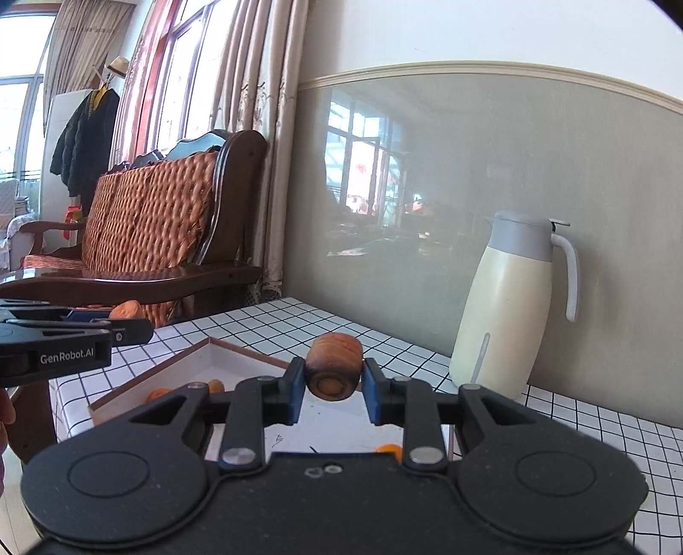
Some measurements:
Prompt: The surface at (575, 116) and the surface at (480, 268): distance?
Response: 34.5 cm.

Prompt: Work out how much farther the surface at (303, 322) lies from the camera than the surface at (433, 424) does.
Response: 56.7 cm.

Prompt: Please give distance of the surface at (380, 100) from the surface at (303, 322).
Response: 50.5 cm.

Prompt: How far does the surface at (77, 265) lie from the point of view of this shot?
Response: 137.8 cm.

